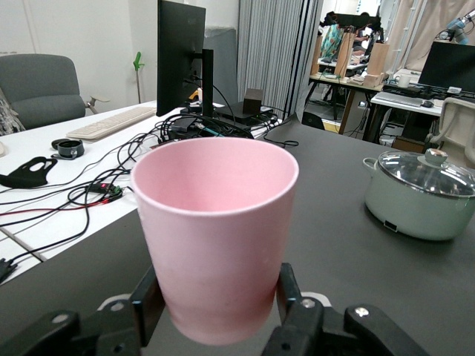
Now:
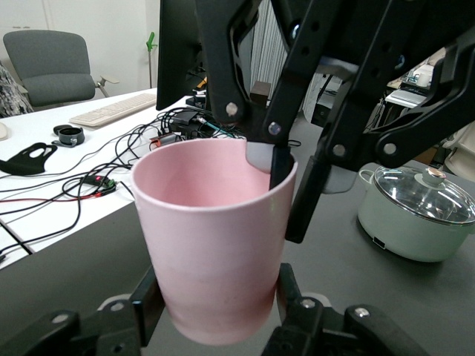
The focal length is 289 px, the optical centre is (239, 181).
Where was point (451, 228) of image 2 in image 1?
[459, 203]
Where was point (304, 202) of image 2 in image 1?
moved
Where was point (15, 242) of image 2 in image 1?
[25, 251]
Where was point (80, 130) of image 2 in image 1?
[79, 142]
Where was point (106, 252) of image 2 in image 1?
[121, 254]
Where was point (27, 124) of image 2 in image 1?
[24, 140]
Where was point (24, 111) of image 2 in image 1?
[18, 131]
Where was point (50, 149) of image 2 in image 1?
[51, 162]
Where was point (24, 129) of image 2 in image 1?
[21, 145]
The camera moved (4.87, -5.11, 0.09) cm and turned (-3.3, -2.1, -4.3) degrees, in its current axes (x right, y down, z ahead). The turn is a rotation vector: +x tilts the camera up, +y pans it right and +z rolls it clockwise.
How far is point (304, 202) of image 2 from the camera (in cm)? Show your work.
In image 1: it moved, so can't triangulate
Estimated depth ≈ 13.6 cm
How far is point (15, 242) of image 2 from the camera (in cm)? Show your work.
In image 1: (25, 251)
Lens distortion: small
Corrected for the turn = (25, 251) rotated by (3.3, 2.1, 4.3) degrees = (39, 217)
Disparity in y = 217 − 242 = -25 px
Pixels from centre = 217 − 181 = 36 px
Depth = (focal length × move down − pixels from centre × move ahead) / disparity = (289 × (-5.11) − 36 × 0.09) / (-25) = (-1476.79 − 3.24) / (-25) = -1480.03 / (-25) = 59.2 cm
